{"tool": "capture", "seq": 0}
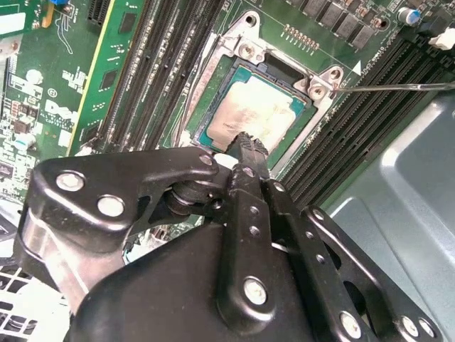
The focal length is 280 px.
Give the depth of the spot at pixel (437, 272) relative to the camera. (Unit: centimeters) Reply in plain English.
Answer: I'd estimate 13.1 centimetres.
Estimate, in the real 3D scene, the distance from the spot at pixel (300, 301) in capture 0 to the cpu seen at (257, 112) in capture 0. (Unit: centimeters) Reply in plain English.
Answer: Roughly 11.1 centimetres.
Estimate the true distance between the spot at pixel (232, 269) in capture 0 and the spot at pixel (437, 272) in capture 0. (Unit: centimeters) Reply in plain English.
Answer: Straight line: 12.1 centimetres.
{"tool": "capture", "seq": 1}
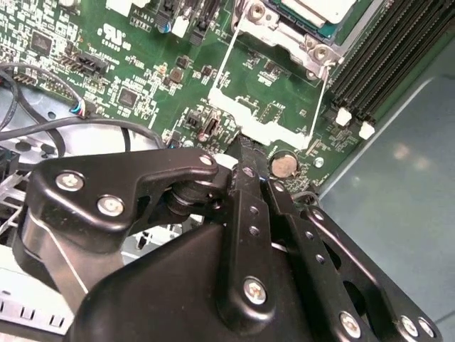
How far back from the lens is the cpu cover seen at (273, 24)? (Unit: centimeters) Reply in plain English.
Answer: Around 16.2 centimetres.
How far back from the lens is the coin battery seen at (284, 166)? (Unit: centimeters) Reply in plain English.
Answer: 21.4 centimetres or so.
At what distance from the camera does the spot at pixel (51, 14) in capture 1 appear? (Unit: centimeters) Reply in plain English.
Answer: Close to 16.4 centimetres.
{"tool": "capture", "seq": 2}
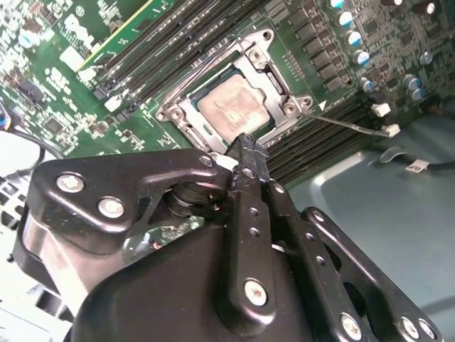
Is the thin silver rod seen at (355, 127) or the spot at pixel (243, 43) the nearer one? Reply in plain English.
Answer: The spot at pixel (243, 43) is closest.
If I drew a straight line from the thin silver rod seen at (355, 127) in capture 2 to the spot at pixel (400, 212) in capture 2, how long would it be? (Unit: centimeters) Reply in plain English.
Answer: Best guess: 7.1 centimetres.
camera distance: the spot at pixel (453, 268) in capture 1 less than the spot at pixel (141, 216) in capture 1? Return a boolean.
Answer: false
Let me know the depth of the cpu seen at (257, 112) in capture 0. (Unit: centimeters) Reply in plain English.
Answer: About 16.2 centimetres from the camera.
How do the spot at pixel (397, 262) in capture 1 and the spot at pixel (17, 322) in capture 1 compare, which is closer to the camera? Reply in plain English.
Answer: The spot at pixel (397, 262) in capture 1 is in front.
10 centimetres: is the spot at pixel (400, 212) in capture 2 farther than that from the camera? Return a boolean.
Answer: true
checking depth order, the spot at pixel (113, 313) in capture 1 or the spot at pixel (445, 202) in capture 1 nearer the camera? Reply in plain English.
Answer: The nearer one is the spot at pixel (113, 313) in capture 1.
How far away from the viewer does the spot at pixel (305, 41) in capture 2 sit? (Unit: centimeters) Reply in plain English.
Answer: The depth is 18.6 centimetres.
